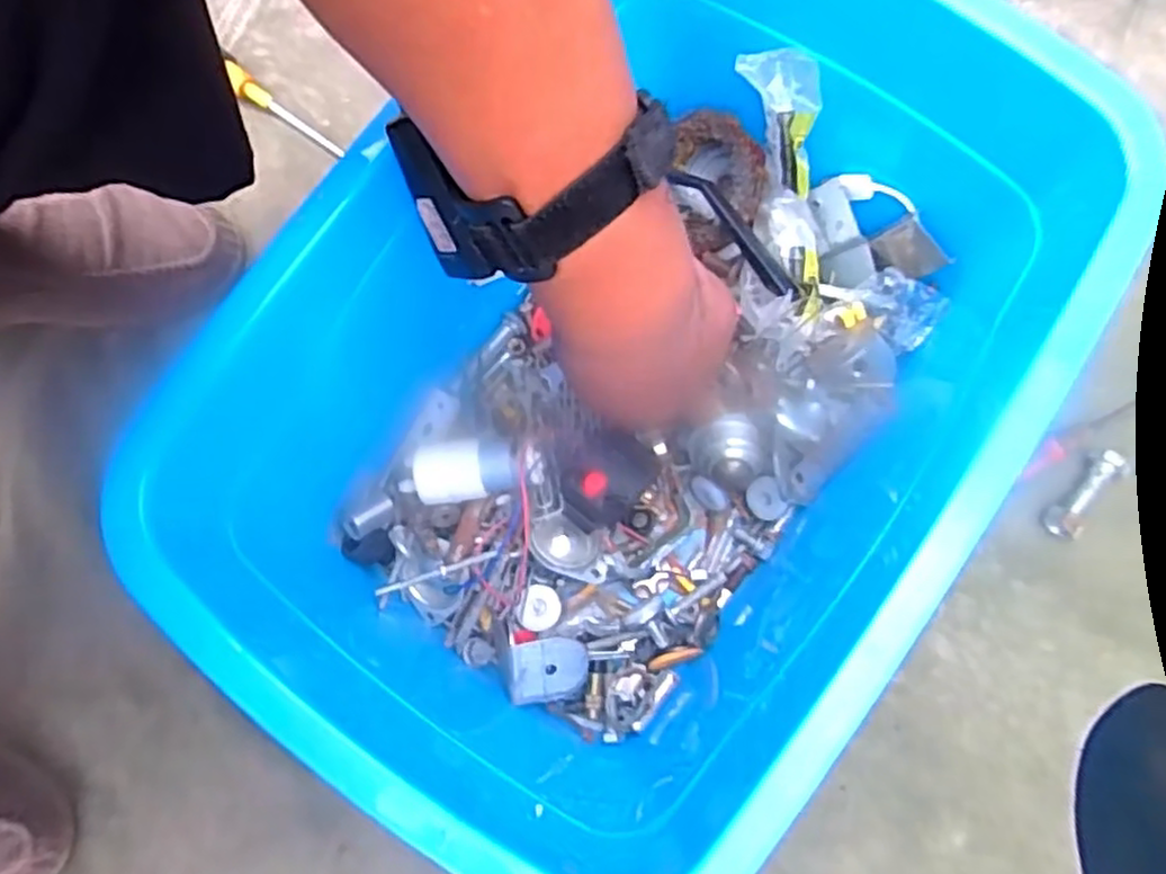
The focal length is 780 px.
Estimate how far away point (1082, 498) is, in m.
0.48
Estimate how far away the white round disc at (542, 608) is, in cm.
46.6
